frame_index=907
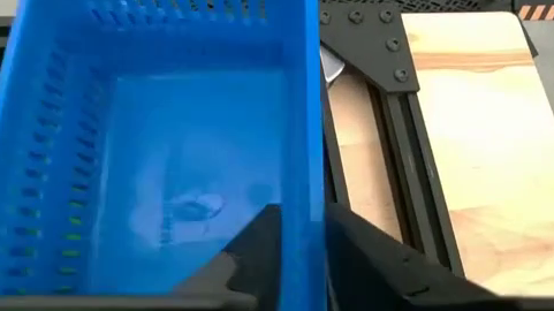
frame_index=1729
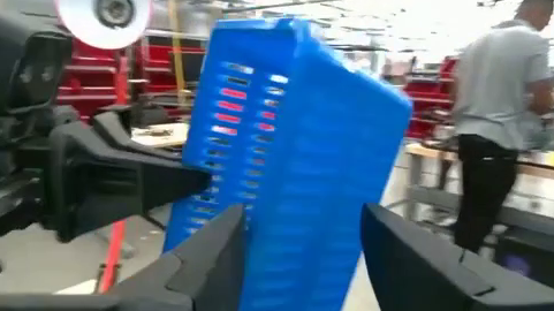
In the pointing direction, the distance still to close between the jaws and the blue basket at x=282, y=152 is 0.6 inches.
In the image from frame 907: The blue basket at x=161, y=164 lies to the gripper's left.
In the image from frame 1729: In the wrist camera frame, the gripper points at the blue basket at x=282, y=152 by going up.
